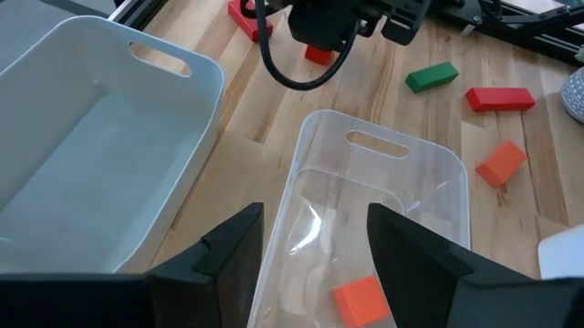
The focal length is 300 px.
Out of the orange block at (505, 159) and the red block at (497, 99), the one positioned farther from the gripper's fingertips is the red block.
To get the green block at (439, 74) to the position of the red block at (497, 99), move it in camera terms 8 cm to the right, 3 cm down and 0 cm back.
